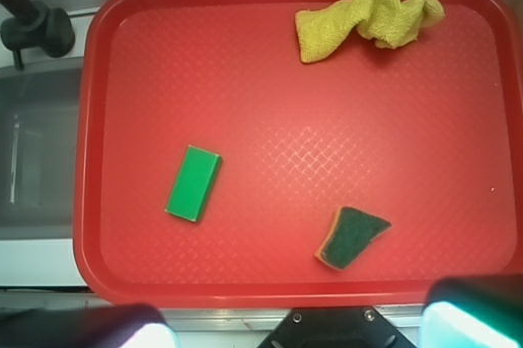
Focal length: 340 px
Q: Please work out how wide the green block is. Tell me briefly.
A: Just about 3.1 cm.
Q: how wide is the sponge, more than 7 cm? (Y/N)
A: N
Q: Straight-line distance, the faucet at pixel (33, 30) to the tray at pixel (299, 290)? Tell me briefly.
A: 34.1 cm or so.
